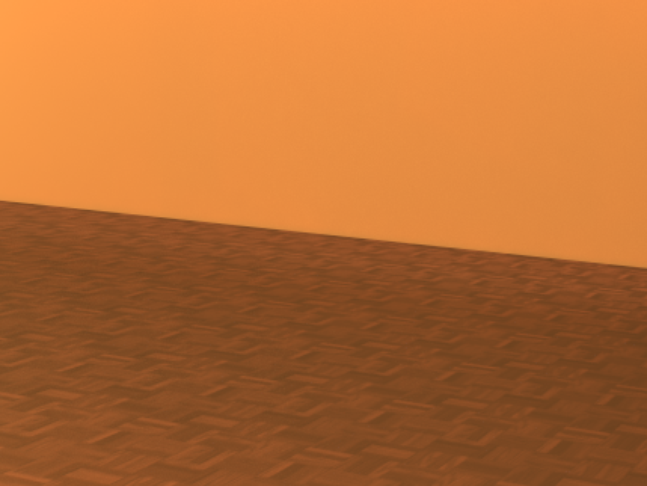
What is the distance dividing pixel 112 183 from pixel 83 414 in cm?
328

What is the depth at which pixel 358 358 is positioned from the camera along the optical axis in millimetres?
3586

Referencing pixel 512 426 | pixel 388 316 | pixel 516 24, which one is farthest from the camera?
pixel 516 24

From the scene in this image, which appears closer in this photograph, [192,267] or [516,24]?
[192,267]

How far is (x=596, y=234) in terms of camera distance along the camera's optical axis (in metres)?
5.16

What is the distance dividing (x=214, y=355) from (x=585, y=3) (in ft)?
7.57

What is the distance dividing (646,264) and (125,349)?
90.0 inches

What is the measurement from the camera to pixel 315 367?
3.48 m

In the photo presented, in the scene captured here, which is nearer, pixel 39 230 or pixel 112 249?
pixel 112 249

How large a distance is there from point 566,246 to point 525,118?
0.53 meters

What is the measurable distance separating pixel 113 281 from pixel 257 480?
2068 mm

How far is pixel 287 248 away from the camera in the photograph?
535 centimetres

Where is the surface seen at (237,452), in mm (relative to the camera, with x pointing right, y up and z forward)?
(-172, -421, 2789)

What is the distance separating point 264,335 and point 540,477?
1325 mm

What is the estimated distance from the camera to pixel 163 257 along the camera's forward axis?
5070 millimetres

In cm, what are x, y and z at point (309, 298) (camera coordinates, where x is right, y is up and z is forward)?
(-4, -18, 437)

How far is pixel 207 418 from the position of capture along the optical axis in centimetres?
302

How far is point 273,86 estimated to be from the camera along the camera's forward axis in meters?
5.76

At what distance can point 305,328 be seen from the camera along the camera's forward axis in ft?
12.9

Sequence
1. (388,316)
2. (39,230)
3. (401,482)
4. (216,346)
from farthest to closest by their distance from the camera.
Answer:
(39,230) > (388,316) > (216,346) > (401,482)

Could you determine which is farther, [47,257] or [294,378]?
[47,257]

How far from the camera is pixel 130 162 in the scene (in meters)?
6.16

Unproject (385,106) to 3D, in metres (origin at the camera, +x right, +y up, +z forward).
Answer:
(0.26, 0.57, 5.52)
